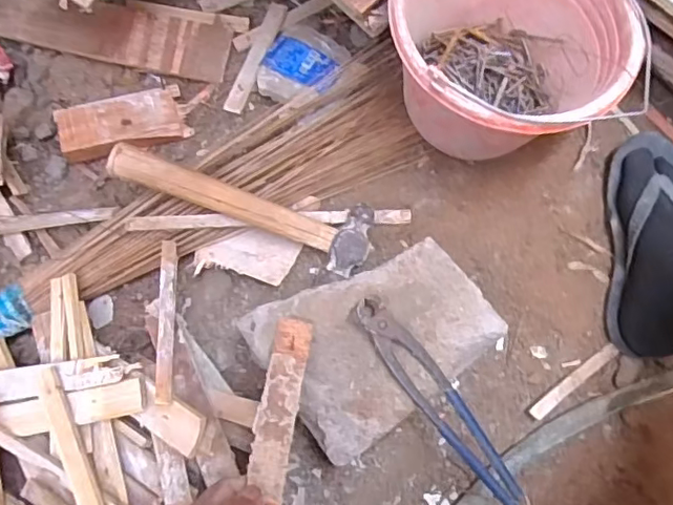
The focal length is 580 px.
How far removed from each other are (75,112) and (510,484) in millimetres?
621

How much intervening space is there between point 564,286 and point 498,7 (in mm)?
344

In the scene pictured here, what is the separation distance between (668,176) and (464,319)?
0.344m

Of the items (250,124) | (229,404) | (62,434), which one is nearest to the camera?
(62,434)

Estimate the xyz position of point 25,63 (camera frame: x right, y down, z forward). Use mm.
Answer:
(-400, -243, 740)

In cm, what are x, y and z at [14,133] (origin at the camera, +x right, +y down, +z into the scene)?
(-40.5, -14.9, 72.2)

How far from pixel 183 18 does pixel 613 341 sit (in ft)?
2.196

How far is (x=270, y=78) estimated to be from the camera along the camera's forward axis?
734mm

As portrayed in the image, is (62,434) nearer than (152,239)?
Yes

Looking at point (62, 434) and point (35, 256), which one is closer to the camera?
point (62, 434)

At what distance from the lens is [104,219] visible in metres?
0.639

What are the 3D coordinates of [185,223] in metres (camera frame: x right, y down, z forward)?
(-0.166, -0.032, 0.635)

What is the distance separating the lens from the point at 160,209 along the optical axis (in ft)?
2.094

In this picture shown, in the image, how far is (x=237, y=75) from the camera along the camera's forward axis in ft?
2.475

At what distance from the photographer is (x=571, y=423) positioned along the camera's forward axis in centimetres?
65.6

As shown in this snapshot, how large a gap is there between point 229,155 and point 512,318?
39.3 cm

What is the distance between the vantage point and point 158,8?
76.5cm

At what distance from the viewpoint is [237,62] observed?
76.9 cm

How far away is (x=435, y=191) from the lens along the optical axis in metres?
0.712

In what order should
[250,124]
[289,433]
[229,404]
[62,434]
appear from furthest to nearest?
[250,124] → [229,404] → [62,434] → [289,433]

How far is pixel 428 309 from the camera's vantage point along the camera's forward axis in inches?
21.87

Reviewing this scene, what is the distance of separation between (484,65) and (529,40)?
0.064 m
